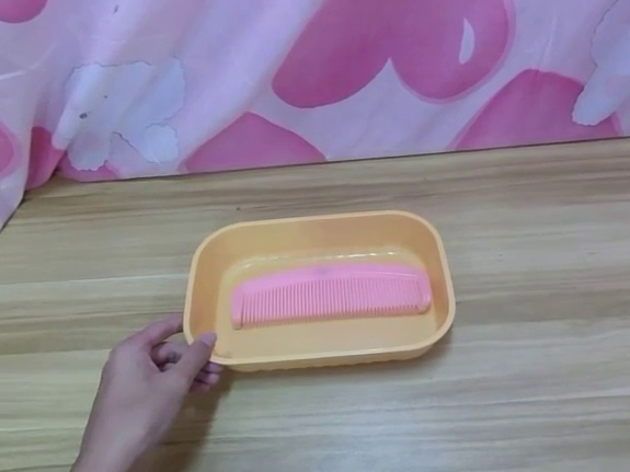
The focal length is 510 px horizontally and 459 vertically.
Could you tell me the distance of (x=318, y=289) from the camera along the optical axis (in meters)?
0.509

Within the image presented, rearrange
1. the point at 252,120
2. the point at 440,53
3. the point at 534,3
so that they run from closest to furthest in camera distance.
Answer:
the point at 534,3
the point at 440,53
the point at 252,120

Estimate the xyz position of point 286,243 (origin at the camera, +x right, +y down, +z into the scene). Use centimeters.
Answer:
(-2.9, 0.8, 52.7)

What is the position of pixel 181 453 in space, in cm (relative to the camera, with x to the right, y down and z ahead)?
(-11.6, 21.1, 45.9)

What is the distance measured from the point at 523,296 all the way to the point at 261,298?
26.5cm

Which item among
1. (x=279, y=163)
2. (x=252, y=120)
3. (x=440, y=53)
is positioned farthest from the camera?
(x=279, y=163)

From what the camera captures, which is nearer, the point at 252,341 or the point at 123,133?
the point at 252,341

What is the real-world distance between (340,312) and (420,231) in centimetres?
11.9

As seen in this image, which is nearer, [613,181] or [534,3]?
[534,3]

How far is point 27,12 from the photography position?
455 millimetres

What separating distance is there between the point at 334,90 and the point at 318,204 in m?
0.146

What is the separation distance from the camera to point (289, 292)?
20.23 inches

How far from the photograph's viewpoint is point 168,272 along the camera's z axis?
574mm

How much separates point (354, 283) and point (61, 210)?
1.273 ft

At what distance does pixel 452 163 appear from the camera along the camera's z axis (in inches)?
24.99

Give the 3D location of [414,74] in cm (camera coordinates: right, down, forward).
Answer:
(10.8, -19.4, 54.4)

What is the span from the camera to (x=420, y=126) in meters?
0.599

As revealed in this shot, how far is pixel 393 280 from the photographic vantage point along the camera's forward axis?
49.9 cm

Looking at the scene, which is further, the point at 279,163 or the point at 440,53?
the point at 279,163

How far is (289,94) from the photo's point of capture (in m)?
0.561

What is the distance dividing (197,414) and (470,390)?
252 mm

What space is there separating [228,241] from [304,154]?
167 mm

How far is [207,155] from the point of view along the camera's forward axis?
2.031 ft
